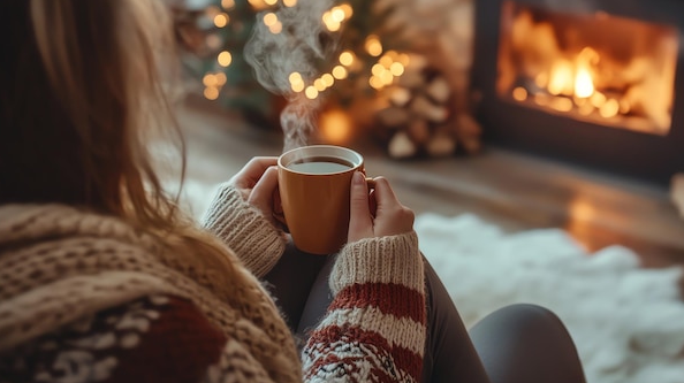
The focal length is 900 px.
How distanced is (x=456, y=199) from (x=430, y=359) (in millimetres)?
1516

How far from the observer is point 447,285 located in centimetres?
207

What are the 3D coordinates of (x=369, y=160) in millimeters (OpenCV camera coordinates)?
(85, -97, 2802)

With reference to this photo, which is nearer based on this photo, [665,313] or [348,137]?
[665,313]

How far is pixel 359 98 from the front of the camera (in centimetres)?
286

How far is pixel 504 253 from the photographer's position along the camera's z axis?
2.22m

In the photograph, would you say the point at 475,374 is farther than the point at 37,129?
Yes

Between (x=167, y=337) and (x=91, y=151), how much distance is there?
0.51 feet

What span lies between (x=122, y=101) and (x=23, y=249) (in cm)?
13

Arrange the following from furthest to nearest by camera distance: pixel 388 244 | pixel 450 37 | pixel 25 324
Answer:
pixel 450 37, pixel 388 244, pixel 25 324

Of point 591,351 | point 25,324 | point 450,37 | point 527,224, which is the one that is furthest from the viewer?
point 450,37

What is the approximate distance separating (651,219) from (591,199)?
0.18 m

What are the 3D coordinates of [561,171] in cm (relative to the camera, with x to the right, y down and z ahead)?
(66, -6, 269)

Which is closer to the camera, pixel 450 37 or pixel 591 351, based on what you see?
pixel 591 351

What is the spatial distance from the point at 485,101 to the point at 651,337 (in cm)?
115

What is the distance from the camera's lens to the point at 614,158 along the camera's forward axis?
8.58 ft

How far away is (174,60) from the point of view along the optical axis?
0.80 m

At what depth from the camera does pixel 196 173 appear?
2755 millimetres

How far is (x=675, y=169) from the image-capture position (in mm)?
2508

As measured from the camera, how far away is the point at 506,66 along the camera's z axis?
2.79 meters

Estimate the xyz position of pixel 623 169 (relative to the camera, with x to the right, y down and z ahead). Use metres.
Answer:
(0.82, -0.06, 2.61)

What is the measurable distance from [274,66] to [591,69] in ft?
3.43

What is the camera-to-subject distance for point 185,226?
2.62ft
